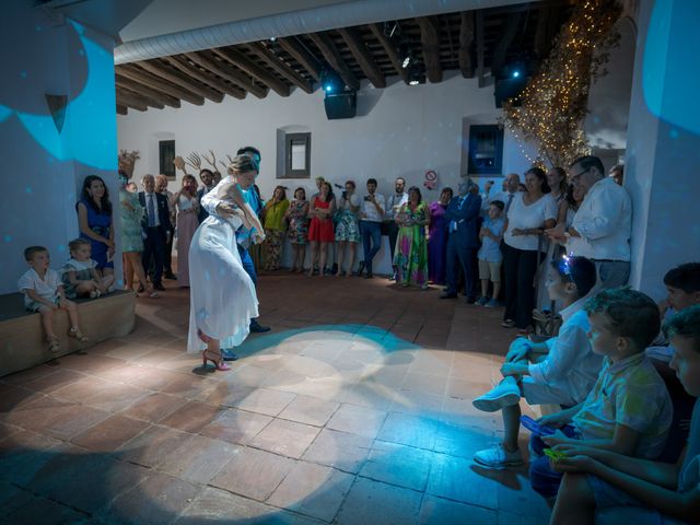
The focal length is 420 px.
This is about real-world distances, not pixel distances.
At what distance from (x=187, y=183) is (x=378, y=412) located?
469 cm

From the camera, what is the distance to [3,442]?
215 cm

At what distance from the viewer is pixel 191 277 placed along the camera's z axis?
295cm

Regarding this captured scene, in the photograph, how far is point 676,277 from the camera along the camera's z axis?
6.22 ft

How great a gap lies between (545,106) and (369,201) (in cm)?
294

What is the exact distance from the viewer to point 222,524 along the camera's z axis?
5.38 feet

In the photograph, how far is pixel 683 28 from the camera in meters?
2.27

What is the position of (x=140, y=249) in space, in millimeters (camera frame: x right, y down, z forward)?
(-2669, -160, 5363)

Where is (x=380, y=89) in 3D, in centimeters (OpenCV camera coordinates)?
(54, -311, 756)

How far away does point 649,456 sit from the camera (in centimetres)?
131

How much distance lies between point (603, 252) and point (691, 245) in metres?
0.49

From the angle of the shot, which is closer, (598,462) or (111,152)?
(598,462)

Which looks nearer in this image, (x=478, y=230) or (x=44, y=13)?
(x=44, y=13)

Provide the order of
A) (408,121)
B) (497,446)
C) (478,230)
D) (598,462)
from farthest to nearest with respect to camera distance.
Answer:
1. (408,121)
2. (478,230)
3. (497,446)
4. (598,462)

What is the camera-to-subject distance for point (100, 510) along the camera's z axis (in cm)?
170

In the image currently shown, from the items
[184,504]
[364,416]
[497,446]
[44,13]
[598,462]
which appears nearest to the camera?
[598,462]

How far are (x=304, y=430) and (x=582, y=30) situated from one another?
4.83 metres

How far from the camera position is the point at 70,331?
3.37 m

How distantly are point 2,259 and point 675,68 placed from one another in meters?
5.07

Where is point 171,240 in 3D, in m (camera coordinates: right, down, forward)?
(-2.76, -0.35, 6.49)

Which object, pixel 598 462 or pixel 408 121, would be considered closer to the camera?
pixel 598 462

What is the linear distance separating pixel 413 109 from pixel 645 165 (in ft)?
17.5

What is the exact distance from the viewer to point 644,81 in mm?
2664
